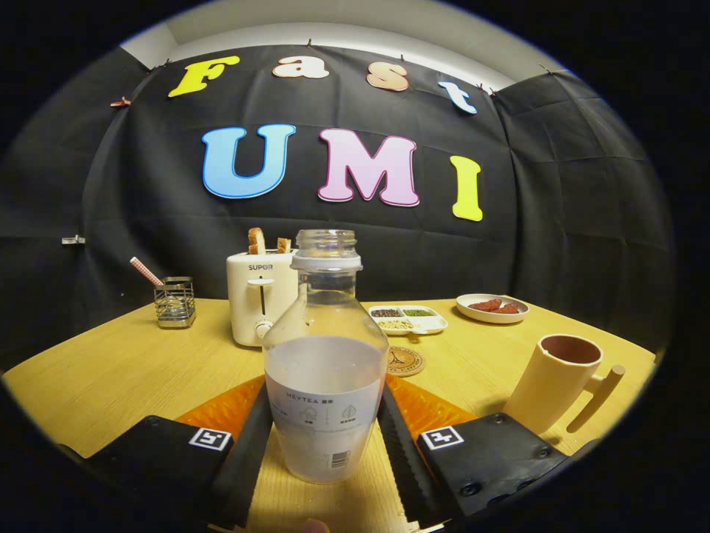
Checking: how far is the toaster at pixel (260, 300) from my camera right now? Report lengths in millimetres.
328
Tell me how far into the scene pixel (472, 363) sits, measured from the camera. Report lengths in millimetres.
312
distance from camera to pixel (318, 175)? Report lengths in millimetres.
694
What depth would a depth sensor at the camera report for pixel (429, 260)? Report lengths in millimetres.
828
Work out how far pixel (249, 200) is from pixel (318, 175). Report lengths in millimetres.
226
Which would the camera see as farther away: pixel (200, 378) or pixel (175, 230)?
pixel (175, 230)
